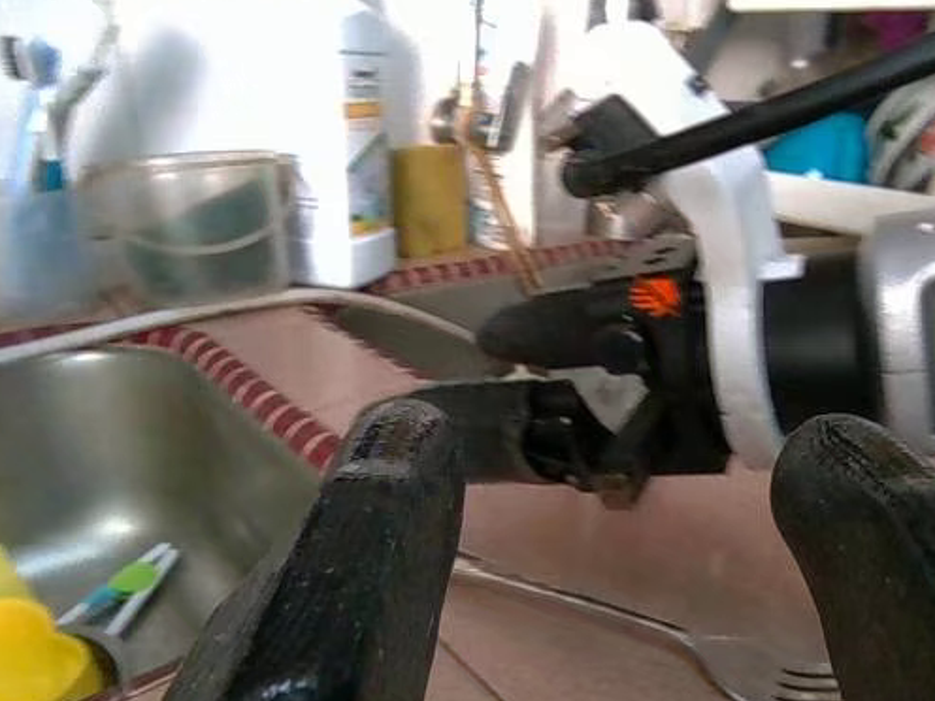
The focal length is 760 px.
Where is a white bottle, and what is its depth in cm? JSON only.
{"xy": [330, 38], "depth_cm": 49.5}
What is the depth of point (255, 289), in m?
0.495
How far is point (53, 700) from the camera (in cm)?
34.0
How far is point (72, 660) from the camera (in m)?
0.350
